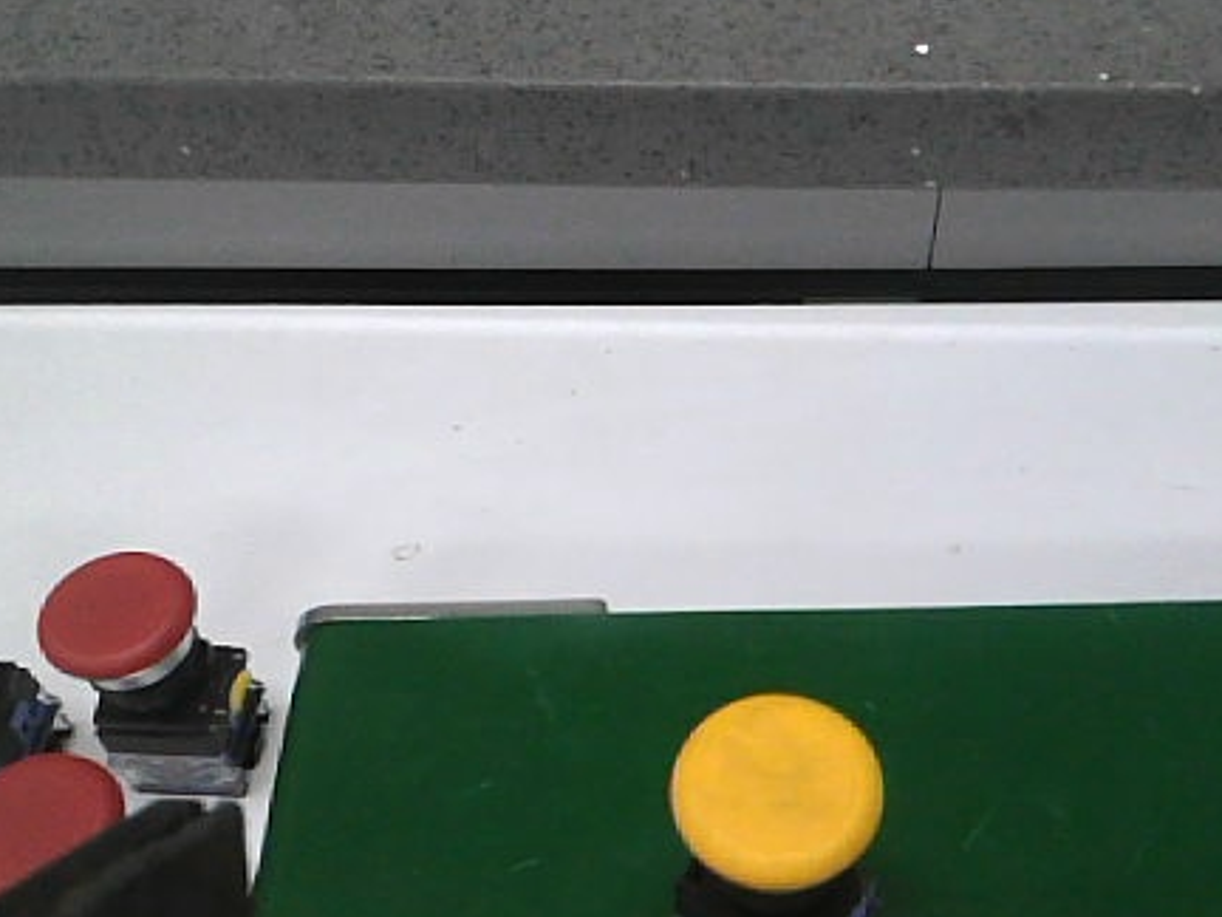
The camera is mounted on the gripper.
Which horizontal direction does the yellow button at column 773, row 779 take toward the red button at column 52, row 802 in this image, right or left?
Left.
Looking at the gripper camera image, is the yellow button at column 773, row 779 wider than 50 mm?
Nope.
